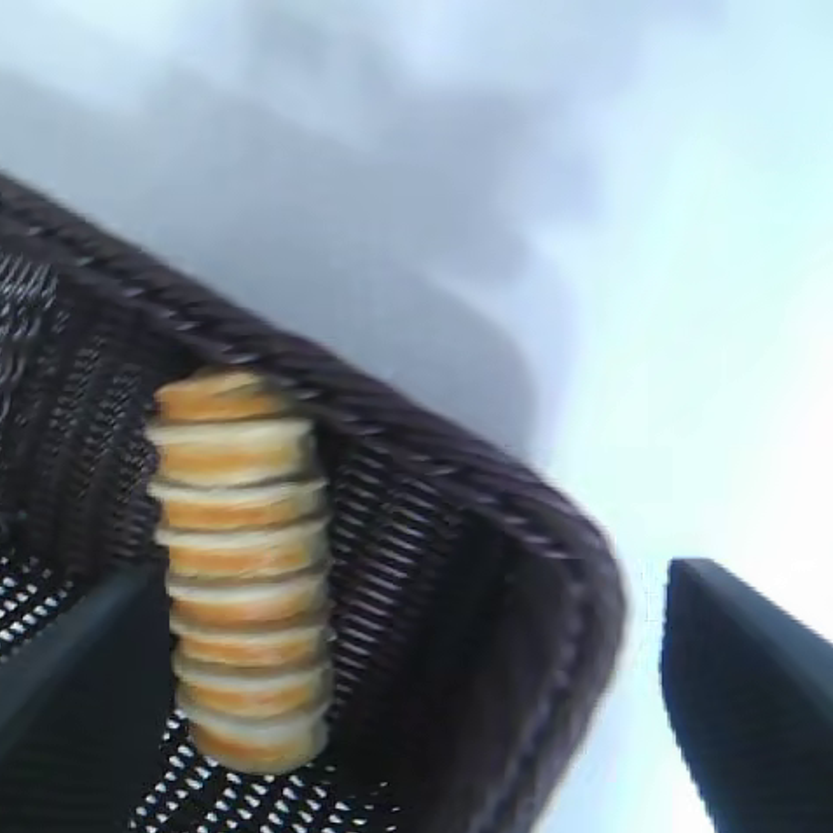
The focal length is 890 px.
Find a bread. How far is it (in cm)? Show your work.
Location: (262, 505)
Edge pixels: (161, 505), (322, 504)
Span in the image = sqrt((322 - 161)**2 + (505 - 504)**2) = 161 px
Physical span ~ 5.9 cm
Depth = focal length * physical span / span in the image = 890 * 5.9 / 161 = 32.6 cm
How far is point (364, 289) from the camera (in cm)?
36.1
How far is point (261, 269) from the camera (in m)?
0.371
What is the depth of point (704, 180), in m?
0.332
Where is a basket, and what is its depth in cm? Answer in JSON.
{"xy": [11, 339], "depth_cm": 38.7}
